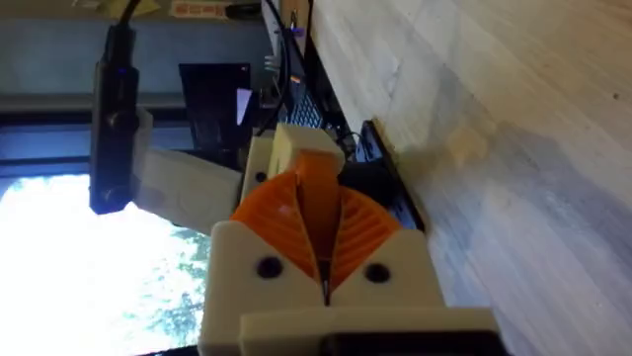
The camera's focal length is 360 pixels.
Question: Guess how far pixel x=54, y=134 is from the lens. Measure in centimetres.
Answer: Around 295 cm

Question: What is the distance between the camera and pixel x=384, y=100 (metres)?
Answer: Around 0.47 m

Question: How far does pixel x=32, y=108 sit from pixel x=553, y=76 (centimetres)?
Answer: Around 368 cm

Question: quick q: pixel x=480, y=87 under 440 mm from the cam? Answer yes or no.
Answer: Yes

